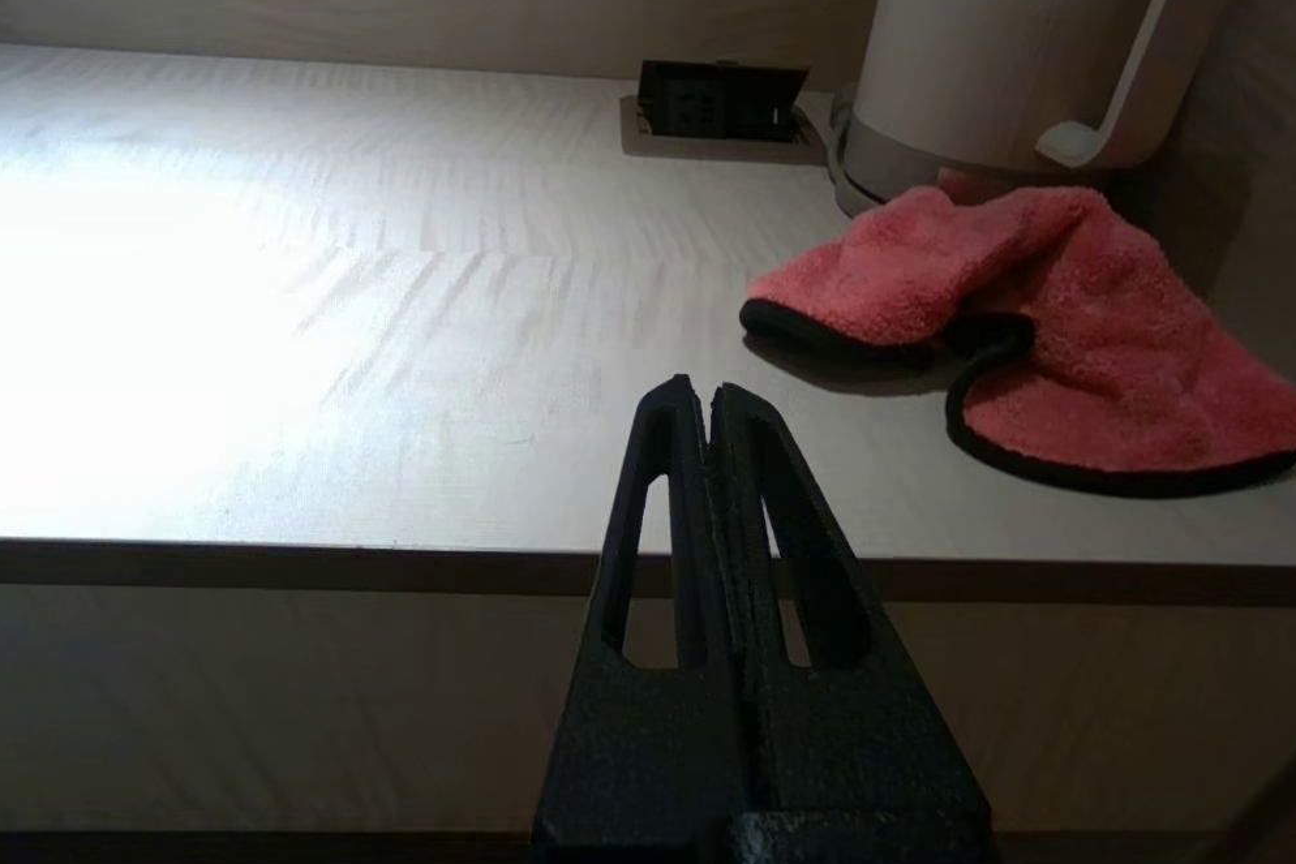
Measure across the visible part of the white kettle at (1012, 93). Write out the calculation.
Real span ≈ 16.3 cm
Opposite edges: (855, 93), (1184, 93)
Span in pixels = 1184 − 855 = 329 px
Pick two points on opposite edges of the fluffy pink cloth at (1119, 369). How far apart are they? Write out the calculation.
Real span ≈ 19.0 cm
Opposite edges: (855, 222), (1289, 464)
Span in pixels = √((1289 − 855)² + (464 − 222)²) = 497 px
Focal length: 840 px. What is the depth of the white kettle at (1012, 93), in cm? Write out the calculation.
Depth = focal length × real span ÷ span in pixels = 840 × 16.3 ÷ 329 = 41.6 cm
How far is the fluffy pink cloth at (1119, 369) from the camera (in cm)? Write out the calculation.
Depth = focal length × real span ÷ span in pixels = 840 × 19.0 ÷ 497 = 32.1 cm
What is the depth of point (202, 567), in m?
0.249
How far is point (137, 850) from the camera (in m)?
0.324
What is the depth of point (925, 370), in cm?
34.9
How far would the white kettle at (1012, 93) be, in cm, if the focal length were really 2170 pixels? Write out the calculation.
Depth = focal length × real span ÷ span in pixels = 2170 × 16.3 ÷ 329 = 107.5 cm
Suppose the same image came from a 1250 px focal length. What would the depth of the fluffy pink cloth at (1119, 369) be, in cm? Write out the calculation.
Depth = focal length × real span ÷ span in pixels = 1250 × 19.0 ÷ 497 = 47.8 cm
